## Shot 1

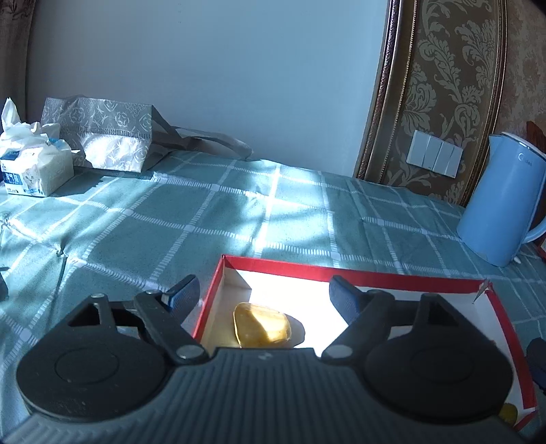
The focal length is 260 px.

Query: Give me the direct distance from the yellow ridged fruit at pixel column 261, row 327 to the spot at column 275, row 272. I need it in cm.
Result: 6.2 centimeters
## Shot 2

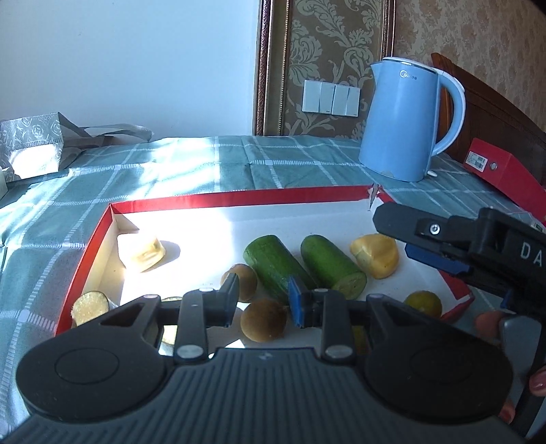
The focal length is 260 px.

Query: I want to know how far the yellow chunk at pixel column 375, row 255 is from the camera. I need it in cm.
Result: 20.8 centimeters
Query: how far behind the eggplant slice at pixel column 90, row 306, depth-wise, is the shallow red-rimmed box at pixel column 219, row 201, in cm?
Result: 13.4 centimeters
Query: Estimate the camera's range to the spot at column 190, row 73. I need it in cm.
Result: 56.8 centimeters
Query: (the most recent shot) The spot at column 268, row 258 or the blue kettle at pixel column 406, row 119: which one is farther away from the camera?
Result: the blue kettle at pixel column 406, row 119
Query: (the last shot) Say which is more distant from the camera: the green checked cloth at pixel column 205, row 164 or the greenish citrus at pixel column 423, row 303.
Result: the green checked cloth
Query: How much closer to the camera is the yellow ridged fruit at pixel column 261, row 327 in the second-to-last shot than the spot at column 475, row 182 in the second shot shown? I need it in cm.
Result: 31.6 centimeters
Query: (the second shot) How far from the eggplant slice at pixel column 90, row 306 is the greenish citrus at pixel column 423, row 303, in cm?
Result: 23.5 centimeters
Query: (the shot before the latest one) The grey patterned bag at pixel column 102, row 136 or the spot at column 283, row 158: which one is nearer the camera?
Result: the grey patterned bag at pixel column 102, row 136
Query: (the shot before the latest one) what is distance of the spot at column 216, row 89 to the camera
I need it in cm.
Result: 59.1 centimeters
